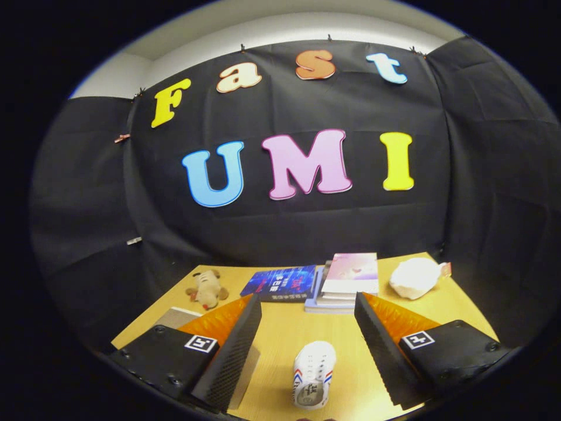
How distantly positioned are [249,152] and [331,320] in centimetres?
80.1

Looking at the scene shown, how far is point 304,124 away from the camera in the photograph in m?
0.75

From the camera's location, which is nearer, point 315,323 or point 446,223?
point 315,323

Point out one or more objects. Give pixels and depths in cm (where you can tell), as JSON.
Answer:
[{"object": "table", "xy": [456, 304], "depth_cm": 30.5}, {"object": "shoe", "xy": [314, 374]}, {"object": "plush toy", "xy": [206, 289], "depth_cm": 62.0}]

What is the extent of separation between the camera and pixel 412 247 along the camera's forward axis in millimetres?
792

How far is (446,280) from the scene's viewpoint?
431mm

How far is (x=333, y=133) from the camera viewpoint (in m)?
0.74

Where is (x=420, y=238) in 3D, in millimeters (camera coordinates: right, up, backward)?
(702, -158, -774)

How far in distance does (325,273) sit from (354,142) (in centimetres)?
62.1

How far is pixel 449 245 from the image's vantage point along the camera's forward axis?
0.70 metres

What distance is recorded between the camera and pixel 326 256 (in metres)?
0.87

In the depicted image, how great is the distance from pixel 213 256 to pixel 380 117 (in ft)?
3.88

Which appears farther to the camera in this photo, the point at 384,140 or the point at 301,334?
the point at 384,140

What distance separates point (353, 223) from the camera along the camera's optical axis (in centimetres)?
81.6

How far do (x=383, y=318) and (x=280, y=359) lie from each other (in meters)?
0.41

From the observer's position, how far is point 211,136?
0.83m

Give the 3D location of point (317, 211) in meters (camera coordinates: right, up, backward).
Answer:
(0.160, -0.007, -0.832)
